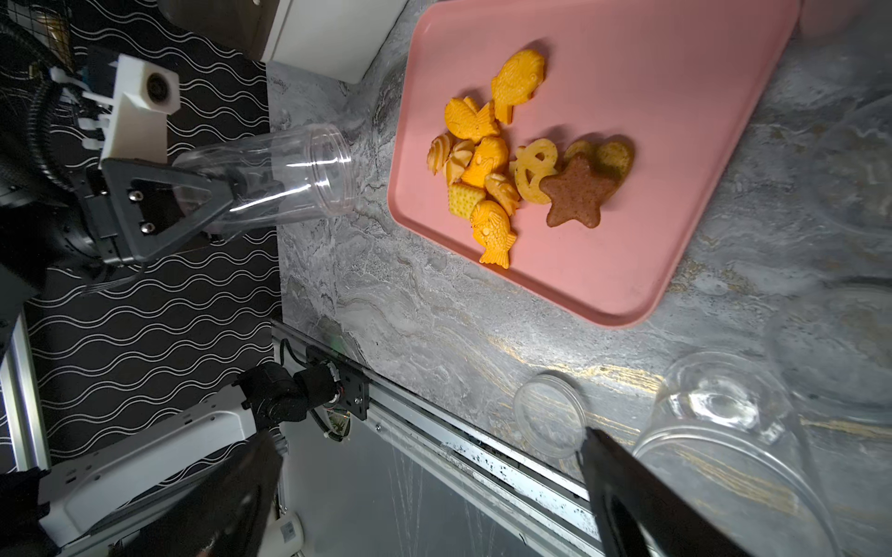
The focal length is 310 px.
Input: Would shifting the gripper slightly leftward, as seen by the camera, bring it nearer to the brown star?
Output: no
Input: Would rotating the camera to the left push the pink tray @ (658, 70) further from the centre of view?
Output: yes
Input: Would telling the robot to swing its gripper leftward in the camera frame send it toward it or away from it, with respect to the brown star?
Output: away from it
